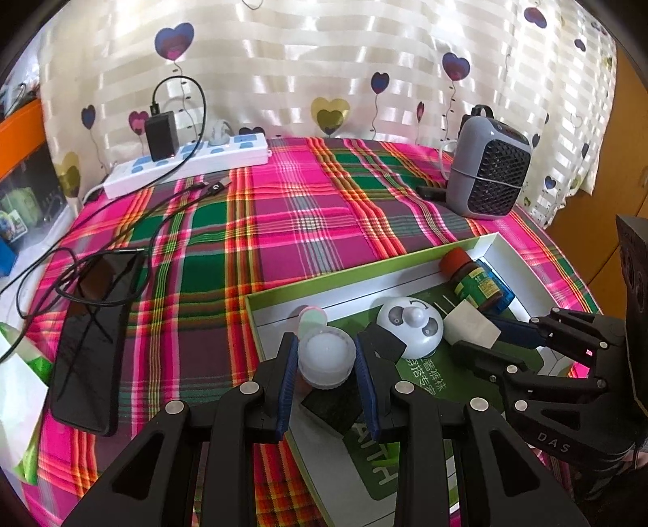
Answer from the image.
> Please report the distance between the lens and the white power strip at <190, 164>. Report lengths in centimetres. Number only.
27.4
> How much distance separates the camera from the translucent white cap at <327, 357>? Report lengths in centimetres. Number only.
10.8
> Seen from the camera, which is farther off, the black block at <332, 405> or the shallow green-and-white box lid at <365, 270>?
shallow green-and-white box lid
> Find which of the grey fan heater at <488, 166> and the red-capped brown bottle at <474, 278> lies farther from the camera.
grey fan heater
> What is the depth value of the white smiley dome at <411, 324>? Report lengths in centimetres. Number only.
14.4
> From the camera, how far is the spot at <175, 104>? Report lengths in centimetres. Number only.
27.6
